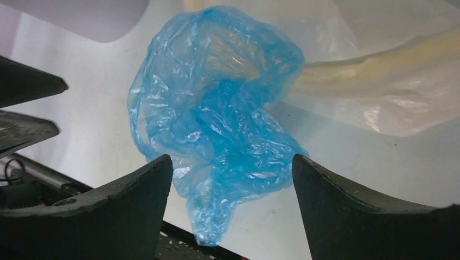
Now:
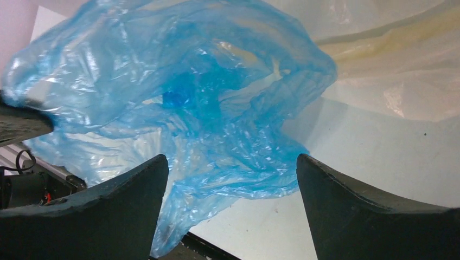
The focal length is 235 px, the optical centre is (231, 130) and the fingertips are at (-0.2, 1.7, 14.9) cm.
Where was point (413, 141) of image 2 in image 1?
[386, 151]
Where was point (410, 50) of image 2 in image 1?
[384, 77]
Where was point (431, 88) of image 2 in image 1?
[400, 109]
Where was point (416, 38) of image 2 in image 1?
[388, 67]
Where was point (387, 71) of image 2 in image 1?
[366, 94]
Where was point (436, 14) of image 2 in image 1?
[403, 50]
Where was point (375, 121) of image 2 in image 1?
[357, 135]
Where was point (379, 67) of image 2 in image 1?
[359, 91]
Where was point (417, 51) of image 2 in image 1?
[389, 78]
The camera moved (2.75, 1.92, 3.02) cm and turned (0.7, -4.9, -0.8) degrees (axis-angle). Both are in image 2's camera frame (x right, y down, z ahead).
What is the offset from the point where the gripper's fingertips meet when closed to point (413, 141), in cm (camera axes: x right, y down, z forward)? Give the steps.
Same point in image 1: (386, 151)
Lens distortion: small
With the camera's turn undone = (386, 151) rotated by (-0.7, 4.9, 0.8) degrees = (417, 158)
Disparity in y = 158 − 141 = 17 px
Pixels from centre = 158 − 130 = 28 px
Depth = (focal length × move down − pixels from centre × move ahead) ÷ disparity = (235 × 1.92 − 28 × 3.02) ÷ 17 = (451.2 − 84.56) ÷ 17 = 366.64 ÷ 17 = 21.6 cm
Right of the camera ≈ 16.9 cm
Down from the camera ≈ 1.1 cm
Offset = (right, down, depth) − fingertips = (16.9, 1.1, 21.6) − (-0.2, 1.7, 14.9) = (17.1, -0.6, 6.7) cm
Between the fingers? no
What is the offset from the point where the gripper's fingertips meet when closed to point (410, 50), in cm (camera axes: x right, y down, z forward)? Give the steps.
Same point in image 1: (384, 77)
Lens distortion: small
With the camera's turn undone = (384, 77) rotated by (-0.7, 4.9, 0.8) degrees = (415, 79)
Disparity in y = 79 − 50 = 29 px
Pixels from centre = 79 − 130 = -51 px
Depth = (focal length × move down − pixels from centre × move ahead) ÷ disparity = (235 × 1.92 − (-51) × 3.02) ÷ 29 = (451.2 − (-154.02)) ÷ 29 = 605.22 ÷ 29 = 20.9 cm
Right of the camera ≈ 16.1 cm
Down from the camera ≈ -7.3 cm
Offset = (right, down, depth) − fingertips = (16.1, -7.3, 20.9) − (-0.2, 1.7, 14.9) = (16.3, -9.0, 6.0) cm
Between the fingers? no
